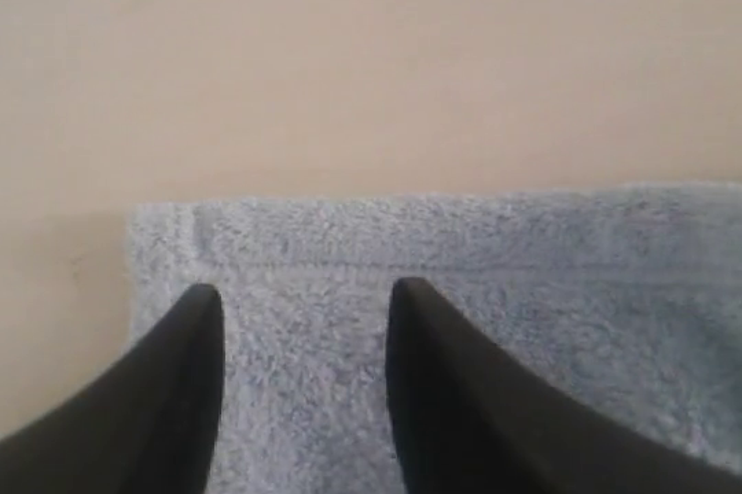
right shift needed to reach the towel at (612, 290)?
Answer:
Yes
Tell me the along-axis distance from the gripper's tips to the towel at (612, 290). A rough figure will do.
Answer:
Approx. 0.04 m
